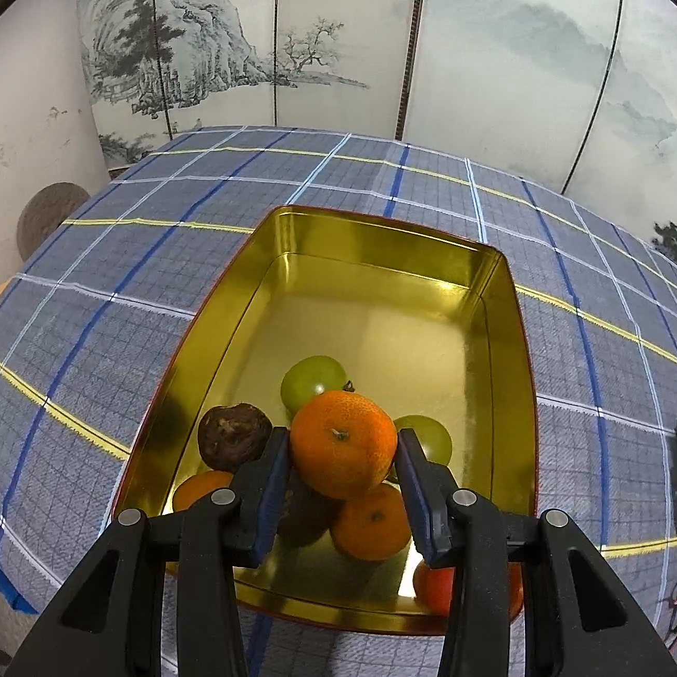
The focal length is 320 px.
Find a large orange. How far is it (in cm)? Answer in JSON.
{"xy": [345, 440], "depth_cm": 10.1}
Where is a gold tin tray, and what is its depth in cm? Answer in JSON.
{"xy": [417, 309], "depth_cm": 23.3}
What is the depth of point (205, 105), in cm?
86.0
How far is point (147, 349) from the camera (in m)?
0.199
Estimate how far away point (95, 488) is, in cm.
14.0
